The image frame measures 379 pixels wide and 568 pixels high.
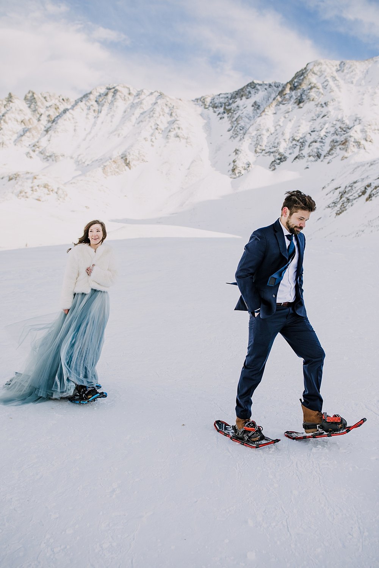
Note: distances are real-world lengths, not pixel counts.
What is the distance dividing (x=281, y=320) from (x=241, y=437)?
983 millimetres

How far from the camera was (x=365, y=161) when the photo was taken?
44.4m

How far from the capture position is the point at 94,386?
365 centimetres

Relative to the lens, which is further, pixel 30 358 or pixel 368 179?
pixel 368 179

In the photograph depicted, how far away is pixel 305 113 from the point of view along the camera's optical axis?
6156 cm

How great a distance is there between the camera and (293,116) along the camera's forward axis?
63.1 m

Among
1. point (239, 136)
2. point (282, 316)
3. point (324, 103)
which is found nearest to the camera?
point (282, 316)

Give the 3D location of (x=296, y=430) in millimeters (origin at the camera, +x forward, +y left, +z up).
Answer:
(3143, -922, -1262)

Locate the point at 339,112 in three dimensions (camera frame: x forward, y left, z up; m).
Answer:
(56.72, -23.24, 26.72)

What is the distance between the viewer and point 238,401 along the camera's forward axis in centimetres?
303

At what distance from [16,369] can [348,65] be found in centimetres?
8145

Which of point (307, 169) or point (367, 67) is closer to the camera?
point (307, 169)

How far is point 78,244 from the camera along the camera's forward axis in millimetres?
3916

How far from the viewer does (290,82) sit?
69.2 m

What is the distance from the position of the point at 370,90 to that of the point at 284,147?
1721 centimetres

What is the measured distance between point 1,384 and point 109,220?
4254 centimetres

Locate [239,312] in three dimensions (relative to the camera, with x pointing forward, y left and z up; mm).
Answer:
(6406, -875, -509)

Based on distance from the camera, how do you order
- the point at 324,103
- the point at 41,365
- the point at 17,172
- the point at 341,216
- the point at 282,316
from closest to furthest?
1. the point at 282,316
2. the point at 41,365
3. the point at 341,216
4. the point at 17,172
5. the point at 324,103

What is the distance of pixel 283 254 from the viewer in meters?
2.79

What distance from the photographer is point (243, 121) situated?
77.0 metres

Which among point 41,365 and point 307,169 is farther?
point 307,169

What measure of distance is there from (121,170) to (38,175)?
1989 cm

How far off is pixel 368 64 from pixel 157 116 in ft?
135
